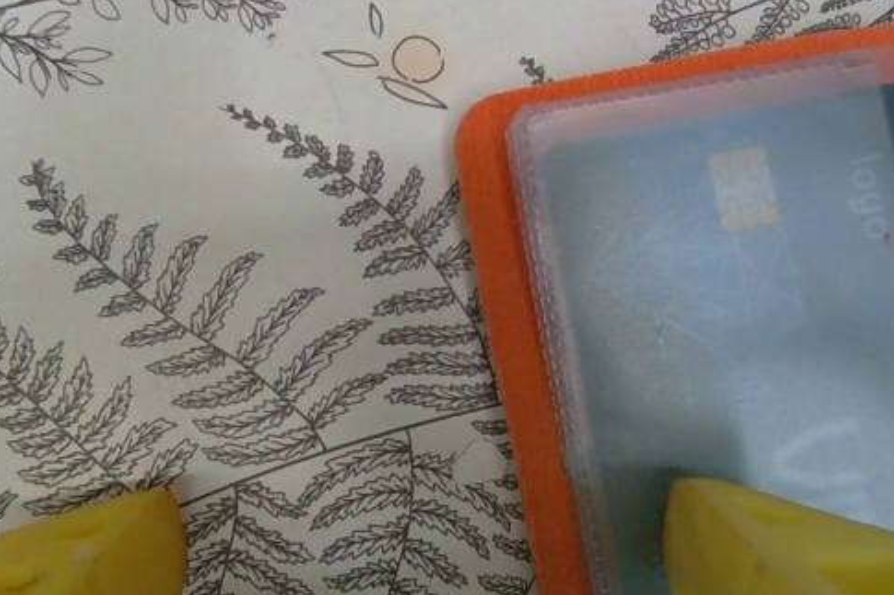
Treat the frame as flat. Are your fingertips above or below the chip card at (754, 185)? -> below
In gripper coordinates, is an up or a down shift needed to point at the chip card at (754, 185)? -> up
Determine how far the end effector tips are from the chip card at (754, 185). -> approximately 63 millimetres
